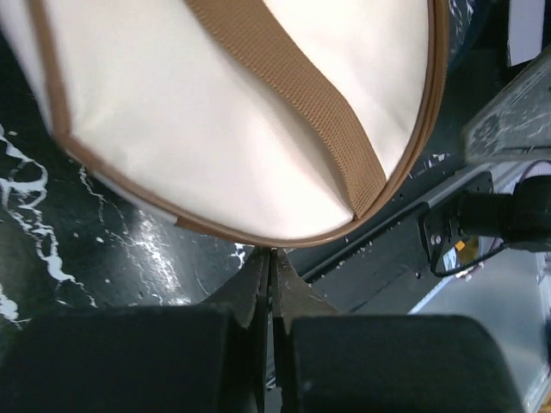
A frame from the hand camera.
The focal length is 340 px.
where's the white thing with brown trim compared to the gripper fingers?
it's right at the tips of the gripper fingers, just past them.

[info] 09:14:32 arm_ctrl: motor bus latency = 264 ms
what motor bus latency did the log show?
the log showed a motor bus latency of 264 ms.

Pick the farther one: the spot at 436,253 or the bag at 216,113.
spot at 436,253

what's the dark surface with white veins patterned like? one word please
marble

How far is the spot at 0,240 located from the bag at 216,113? (in mm)
175

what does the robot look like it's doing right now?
it seems to be reaching for or handling a white fabric item with brown edging.

